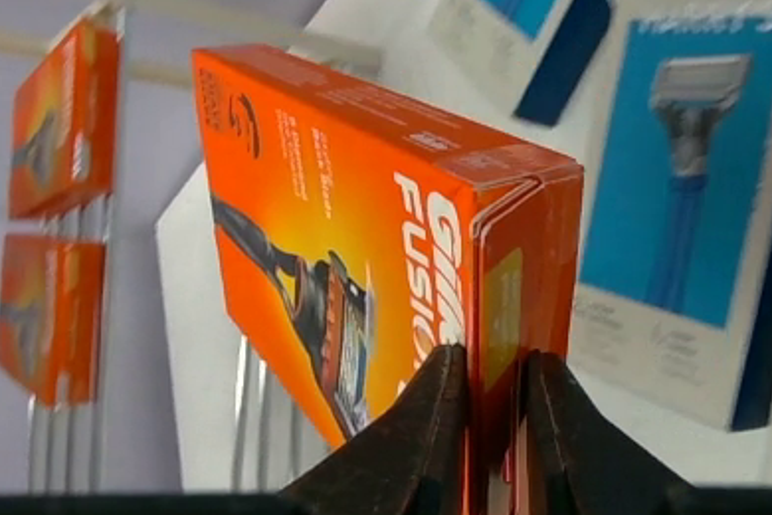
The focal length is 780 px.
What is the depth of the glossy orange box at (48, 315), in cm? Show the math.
Physical size ≈ 9.9 cm
Opposite edges: (42, 402), (54, 238)
Size in pixels = √((54 - 42)² + (402 - 238)²) = 164 px
Distance from the camera = focal length · physical size / size in pixels = 780 · 9.9 / 164 = 47.1 cm
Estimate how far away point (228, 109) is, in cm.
22.7
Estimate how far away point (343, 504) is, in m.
0.075
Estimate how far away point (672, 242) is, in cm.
35.2
